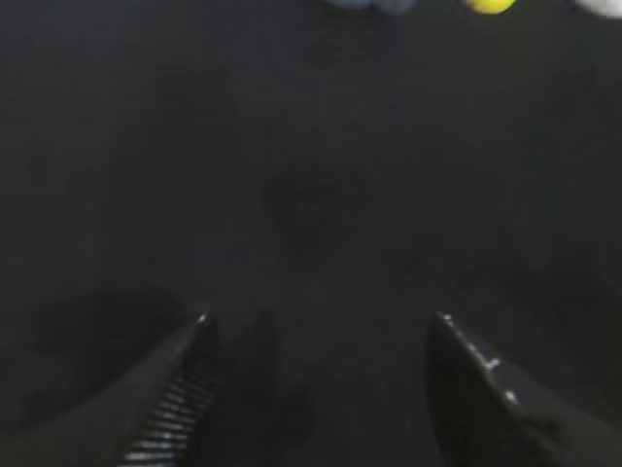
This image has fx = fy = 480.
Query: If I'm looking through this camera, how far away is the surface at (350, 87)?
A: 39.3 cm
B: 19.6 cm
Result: A
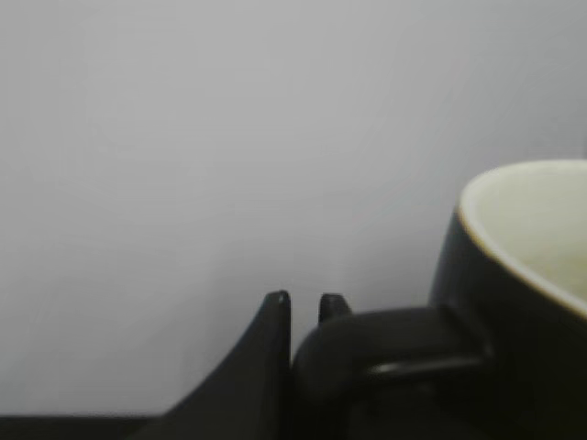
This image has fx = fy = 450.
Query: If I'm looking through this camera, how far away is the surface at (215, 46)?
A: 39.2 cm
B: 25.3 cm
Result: B
